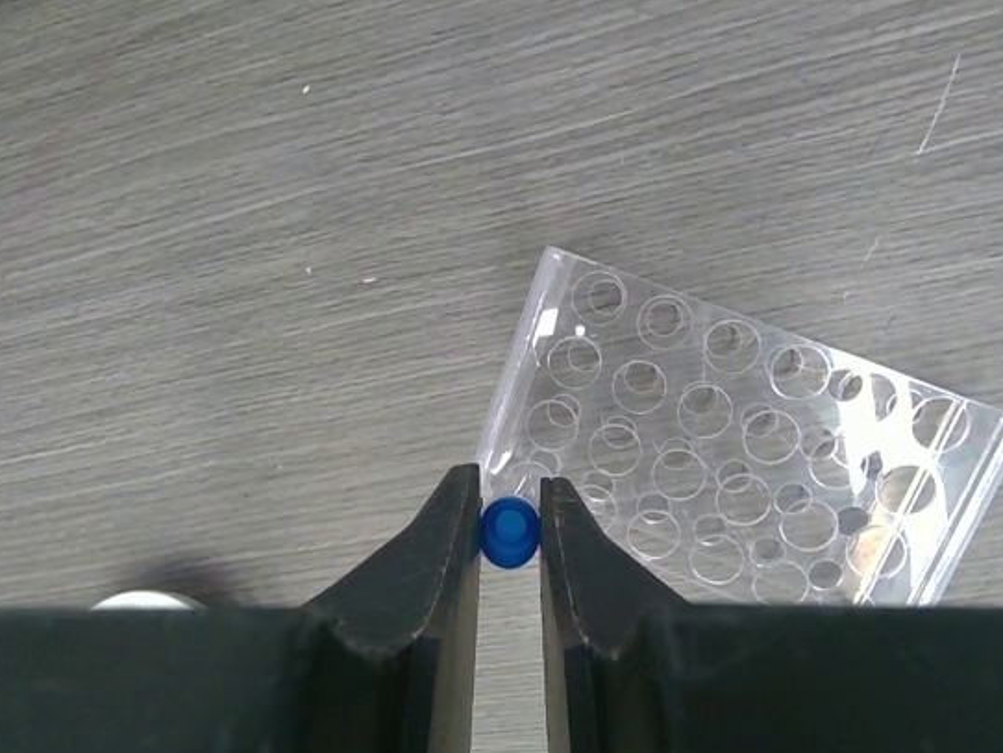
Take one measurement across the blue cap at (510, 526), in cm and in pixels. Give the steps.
Physical size ≈ 1.3 cm
Endpoints: (510, 496), (510, 568)
Size in pixels = 568 - 496 = 72 px
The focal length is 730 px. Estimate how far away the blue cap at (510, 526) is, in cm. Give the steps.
Distance from the camera = focal length × physical size / size in pixels = 730 × 1.3 / 72 = 13.2 cm
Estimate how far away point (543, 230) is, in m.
0.228
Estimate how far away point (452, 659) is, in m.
0.084
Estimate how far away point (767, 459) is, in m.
0.226
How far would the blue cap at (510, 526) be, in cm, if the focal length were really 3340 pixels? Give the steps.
Distance from the camera = focal length × physical size / size in pixels = 3340 × 1.3 / 72 = 60.3 cm
